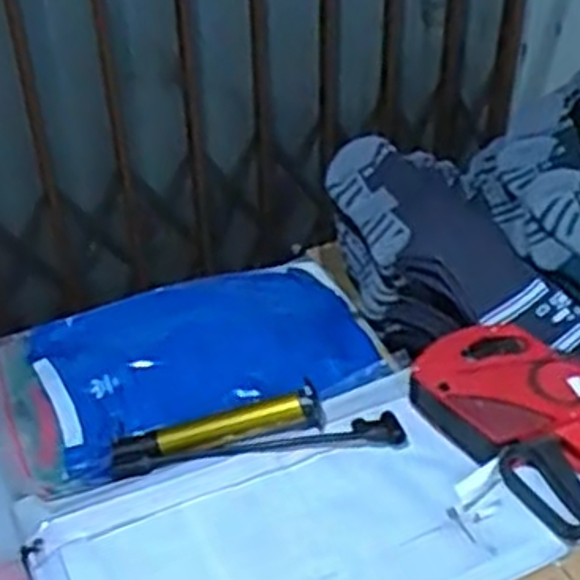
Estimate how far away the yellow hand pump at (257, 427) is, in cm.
86.4
